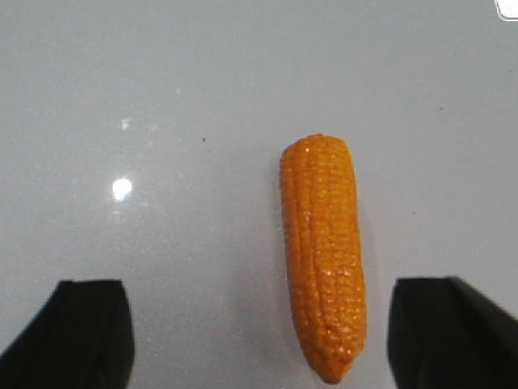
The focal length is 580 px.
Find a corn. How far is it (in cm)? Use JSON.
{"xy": [322, 253], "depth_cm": 29.6}
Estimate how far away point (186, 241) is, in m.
0.347
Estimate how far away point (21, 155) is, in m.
0.383
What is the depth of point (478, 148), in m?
0.375
